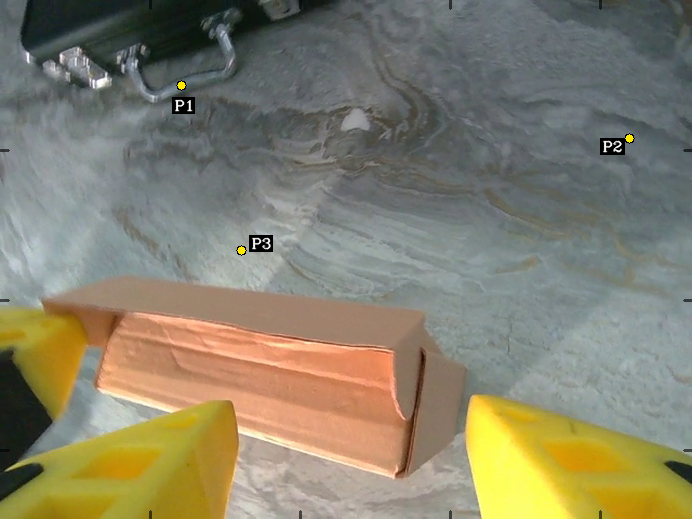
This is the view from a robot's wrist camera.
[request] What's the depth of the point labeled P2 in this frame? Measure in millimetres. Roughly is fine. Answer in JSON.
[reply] {"value_mm": 228}
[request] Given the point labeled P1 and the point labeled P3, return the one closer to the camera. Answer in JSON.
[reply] {"value": "point labeled P3"}
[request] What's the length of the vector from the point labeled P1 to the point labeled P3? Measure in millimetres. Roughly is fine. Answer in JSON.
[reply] {"value_mm": 167}
